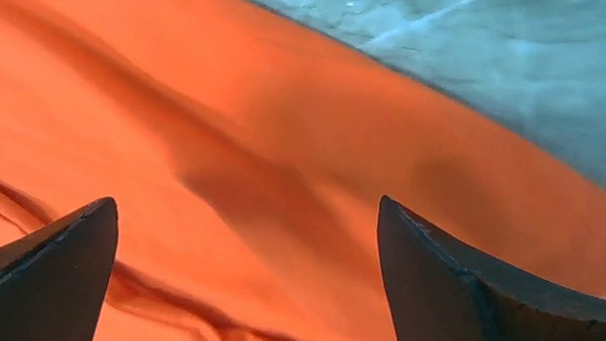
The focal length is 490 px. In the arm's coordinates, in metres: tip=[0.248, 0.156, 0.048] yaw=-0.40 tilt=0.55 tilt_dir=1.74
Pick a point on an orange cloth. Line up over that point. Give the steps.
Orange cloth: at (43, 70)
Spot straight below the gripper: (280, 160)
Gap right in the image: about -0.097 m
Gap up in the image: about 0.029 m
Image right, in the arm's axes = (cos(yaw), sin(yaw)) = (cos(-0.40), sin(-0.40)) = (0.921, -0.389)
Image up, in the arm's axes = (-sin(yaw), cos(yaw)) = (0.389, 0.921)
Move = gap right * image right + gap up * image up = -0.097 * (0.921, -0.389) + 0.029 * (0.389, 0.921) = (-0.078, 0.064) m
Goal = tip + move = (0.248, 0.156) + (-0.078, 0.064) = (0.170, 0.220) m
Distance to move = sqrt((-0.078)^2 + 0.064^2) = 0.101 m
Already lined up (within 0.02 m)? 0.101 >= 0.02, so no
